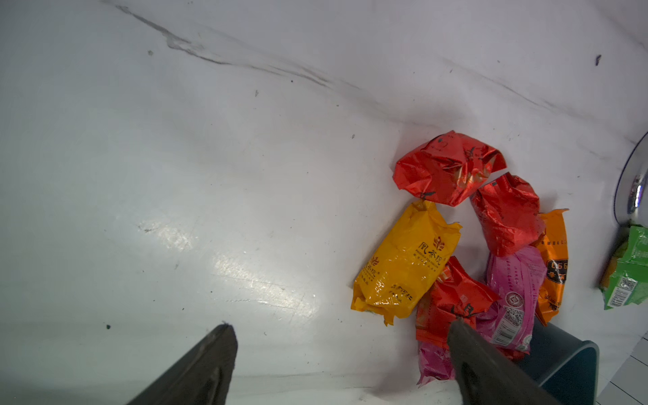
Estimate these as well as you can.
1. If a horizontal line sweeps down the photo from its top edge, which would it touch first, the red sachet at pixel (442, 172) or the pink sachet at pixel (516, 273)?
the red sachet
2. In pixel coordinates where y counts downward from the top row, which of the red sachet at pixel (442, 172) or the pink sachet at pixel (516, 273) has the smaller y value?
the red sachet
